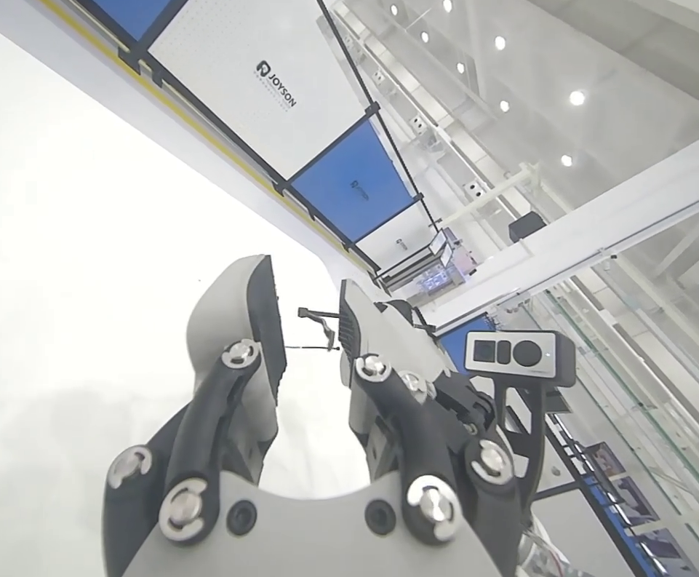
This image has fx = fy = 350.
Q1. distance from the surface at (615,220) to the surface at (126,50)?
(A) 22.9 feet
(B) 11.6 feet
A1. (B)

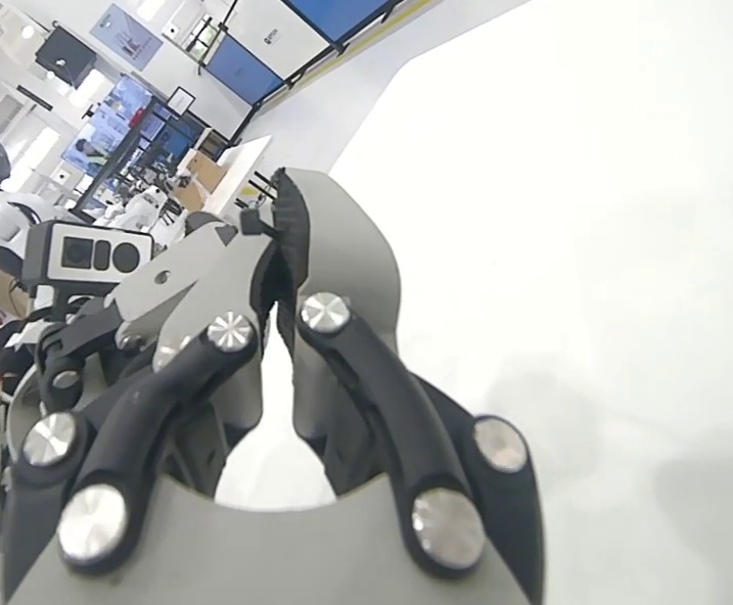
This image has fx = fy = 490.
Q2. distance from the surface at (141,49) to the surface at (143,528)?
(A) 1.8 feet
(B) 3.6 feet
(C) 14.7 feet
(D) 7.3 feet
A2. (C)

